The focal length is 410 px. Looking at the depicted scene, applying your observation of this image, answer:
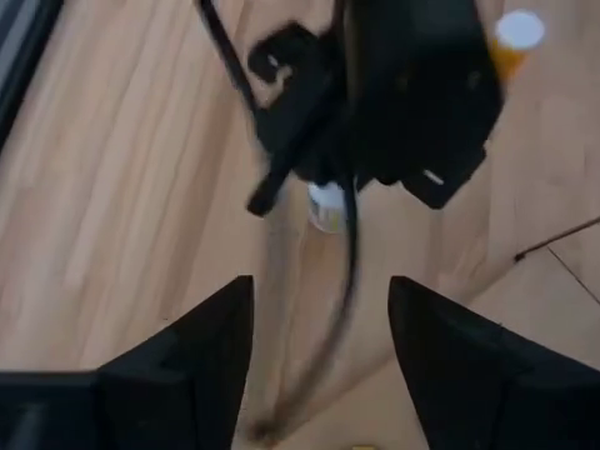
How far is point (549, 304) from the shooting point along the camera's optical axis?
358 mm

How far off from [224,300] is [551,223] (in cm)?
43.6

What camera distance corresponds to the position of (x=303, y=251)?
428 millimetres

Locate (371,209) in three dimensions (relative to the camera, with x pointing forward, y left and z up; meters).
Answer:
(0.437, -0.077, 0.017)

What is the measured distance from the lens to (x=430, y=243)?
0.424 m

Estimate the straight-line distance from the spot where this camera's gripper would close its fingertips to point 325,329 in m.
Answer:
0.307

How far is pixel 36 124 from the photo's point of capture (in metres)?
0.491

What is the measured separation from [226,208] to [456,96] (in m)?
0.325

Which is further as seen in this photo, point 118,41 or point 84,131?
point 118,41

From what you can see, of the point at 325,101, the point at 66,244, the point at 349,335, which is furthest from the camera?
the point at 66,244

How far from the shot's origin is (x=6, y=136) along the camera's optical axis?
1.593 ft

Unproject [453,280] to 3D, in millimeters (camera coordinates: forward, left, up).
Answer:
(412, -155, -56)

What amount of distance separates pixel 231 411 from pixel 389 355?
0.341m

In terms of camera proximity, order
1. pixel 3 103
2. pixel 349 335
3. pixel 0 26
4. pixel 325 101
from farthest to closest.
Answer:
pixel 0 26
pixel 3 103
pixel 349 335
pixel 325 101

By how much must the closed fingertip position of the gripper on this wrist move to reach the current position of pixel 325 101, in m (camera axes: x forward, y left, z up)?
(0.115, -0.007, 0.088)

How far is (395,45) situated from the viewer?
13.8cm

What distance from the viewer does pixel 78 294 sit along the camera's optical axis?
427 millimetres

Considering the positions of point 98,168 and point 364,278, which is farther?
point 98,168

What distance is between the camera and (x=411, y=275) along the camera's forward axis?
1.362 ft

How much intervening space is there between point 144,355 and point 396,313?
2.46 inches

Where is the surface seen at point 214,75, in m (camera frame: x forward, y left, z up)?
(0.496, 0.106, 0.184)

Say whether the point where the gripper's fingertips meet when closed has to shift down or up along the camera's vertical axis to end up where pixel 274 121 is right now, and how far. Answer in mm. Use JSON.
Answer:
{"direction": "up", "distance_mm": 80}

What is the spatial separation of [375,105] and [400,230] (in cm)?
29.0

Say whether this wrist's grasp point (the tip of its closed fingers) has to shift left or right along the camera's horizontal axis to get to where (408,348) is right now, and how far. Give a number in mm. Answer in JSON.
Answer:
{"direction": "right", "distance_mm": 17}

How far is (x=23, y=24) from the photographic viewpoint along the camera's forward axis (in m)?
0.512

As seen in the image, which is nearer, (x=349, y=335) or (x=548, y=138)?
(x=349, y=335)

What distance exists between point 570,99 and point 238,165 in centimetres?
38.4
